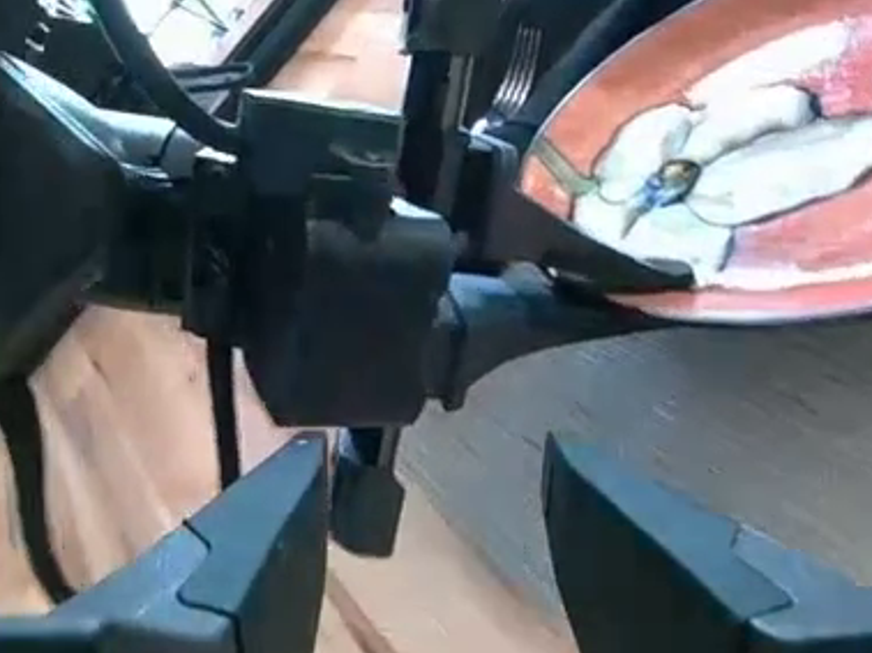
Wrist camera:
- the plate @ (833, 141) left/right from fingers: Right by 139 mm.
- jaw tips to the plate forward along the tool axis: 156 mm.
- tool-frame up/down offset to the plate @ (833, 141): Up by 30 mm.
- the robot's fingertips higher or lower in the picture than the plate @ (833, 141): Lower.
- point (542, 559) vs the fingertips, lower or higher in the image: Lower.
